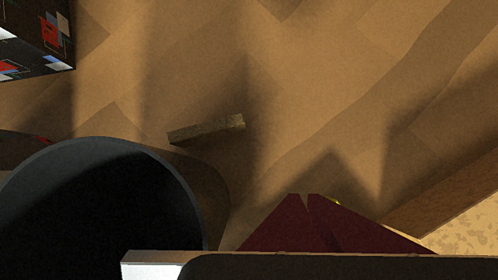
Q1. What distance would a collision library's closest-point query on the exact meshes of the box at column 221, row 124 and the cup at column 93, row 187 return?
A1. 0.6cm

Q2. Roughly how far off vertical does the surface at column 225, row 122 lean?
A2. 90 deg

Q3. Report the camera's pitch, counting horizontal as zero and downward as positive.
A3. 84 deg

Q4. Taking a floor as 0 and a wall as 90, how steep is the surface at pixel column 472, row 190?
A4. 90 deg

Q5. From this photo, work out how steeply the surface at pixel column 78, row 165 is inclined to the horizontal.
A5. 89 deg

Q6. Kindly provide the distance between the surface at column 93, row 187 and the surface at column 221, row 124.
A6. 8.4cm

